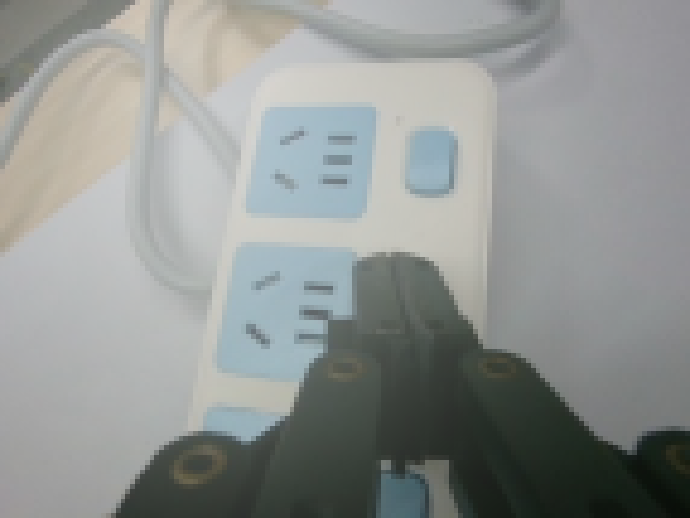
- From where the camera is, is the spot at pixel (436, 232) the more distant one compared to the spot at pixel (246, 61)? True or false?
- False.
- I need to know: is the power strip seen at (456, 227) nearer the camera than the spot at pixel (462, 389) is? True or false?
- False.
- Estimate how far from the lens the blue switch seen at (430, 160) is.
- 12.1 cm.
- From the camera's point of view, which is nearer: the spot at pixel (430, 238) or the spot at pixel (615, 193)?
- The spot at pixel (430, 238).
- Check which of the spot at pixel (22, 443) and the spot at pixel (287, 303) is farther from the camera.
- The spot at pixel (22, 443).
